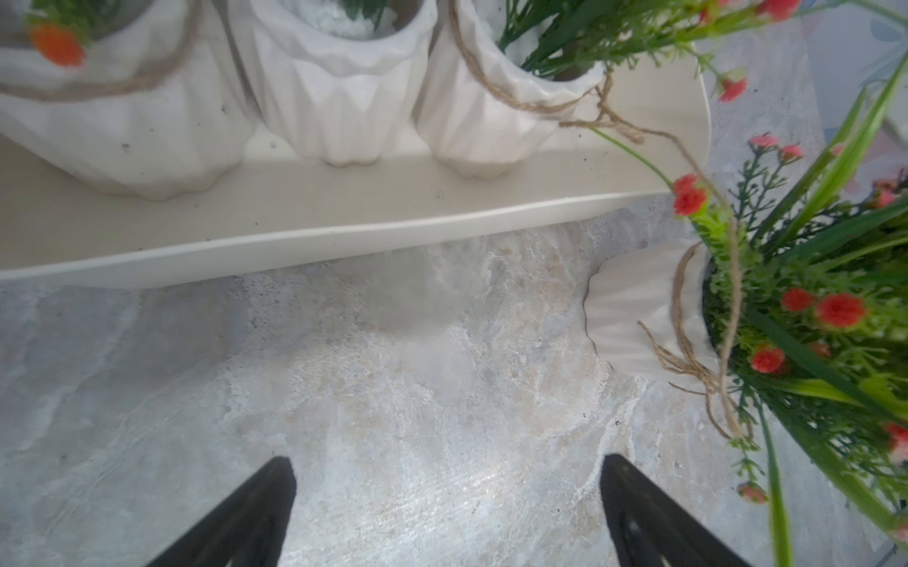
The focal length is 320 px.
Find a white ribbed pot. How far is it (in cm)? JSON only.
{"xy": [336, 89], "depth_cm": 13.0}
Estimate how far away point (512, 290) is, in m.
0.225
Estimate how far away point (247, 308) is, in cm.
16.7
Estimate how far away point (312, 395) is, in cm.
17.3
